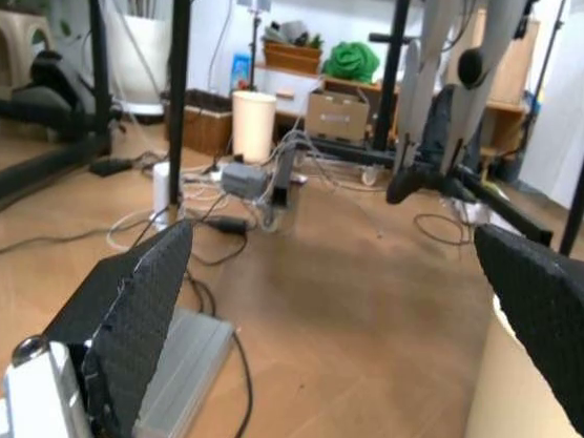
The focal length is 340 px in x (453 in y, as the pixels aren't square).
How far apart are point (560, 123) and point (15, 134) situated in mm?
2947

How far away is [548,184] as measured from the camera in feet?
6.33

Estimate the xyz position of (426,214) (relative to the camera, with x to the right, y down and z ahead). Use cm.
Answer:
(66.1, -1.4, 164.7)

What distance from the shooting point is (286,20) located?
2440 mm

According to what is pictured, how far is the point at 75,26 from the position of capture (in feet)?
7.84

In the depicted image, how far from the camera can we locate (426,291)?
1.07m

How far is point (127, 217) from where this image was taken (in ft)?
3.89

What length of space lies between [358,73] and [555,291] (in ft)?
7.43

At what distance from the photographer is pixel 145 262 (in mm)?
93

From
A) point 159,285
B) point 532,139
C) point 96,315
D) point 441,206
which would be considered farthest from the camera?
point 532,139

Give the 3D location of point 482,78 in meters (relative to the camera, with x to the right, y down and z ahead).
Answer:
(0.632, -0.349, 1.112)

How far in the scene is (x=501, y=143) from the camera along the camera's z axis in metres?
2.34

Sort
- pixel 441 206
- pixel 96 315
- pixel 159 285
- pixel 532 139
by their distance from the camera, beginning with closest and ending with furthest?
pixel 96 315 < pixel 159 285 < pixel 441 206 < pixel 532 139

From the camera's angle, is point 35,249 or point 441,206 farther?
point 441,206

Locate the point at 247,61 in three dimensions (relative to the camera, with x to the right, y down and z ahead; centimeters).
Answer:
(-30.1, -80.5, 234.4)

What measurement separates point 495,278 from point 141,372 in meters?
0.11

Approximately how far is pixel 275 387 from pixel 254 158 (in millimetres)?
1296

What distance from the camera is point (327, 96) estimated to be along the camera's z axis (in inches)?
82.24

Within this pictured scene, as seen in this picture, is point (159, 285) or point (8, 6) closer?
point (159, 285)

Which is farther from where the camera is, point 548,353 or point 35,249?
point 35,249

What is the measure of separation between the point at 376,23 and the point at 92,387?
8.637ft

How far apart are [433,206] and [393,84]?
0.52 metres

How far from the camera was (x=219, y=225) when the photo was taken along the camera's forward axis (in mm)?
1212
